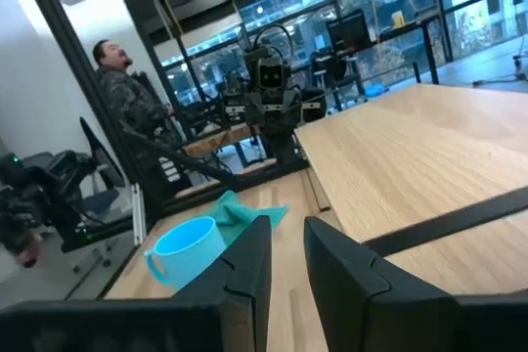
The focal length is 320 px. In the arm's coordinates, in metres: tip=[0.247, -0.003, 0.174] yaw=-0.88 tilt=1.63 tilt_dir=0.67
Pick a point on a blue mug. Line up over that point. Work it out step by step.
Blue mug: at (195, 247)
Spot straight below the gripper: (332, 330)
Gap right in the image ≈ -0.140 m
Gap up in the image ≈ 0.243 m
Image right, in the arm's axes = (cos(yaw), sin(yaw)) = (cos(-0.88), sin(-0.88)) = (0.637, -0.771)
Image up, in the arm's axes = (-sin(yaw), cos(yaw)) = (0.771, 0.637)
Move = gap right × image right + gap up × image up = -0.140 × (0.637, -0.771) + 0.243 × (0.771, 0.637) = (0.098, 0.263) m
New position = tip + move = (0.247, -0.003) + (0.098, 0.263) = (0.345, 0.260) m
Length of the move = √(0.098² + 0.263²) = 0.281 m
Lined up before the move (within 0.02 m)? 0.281 ≥ 0.02, so no
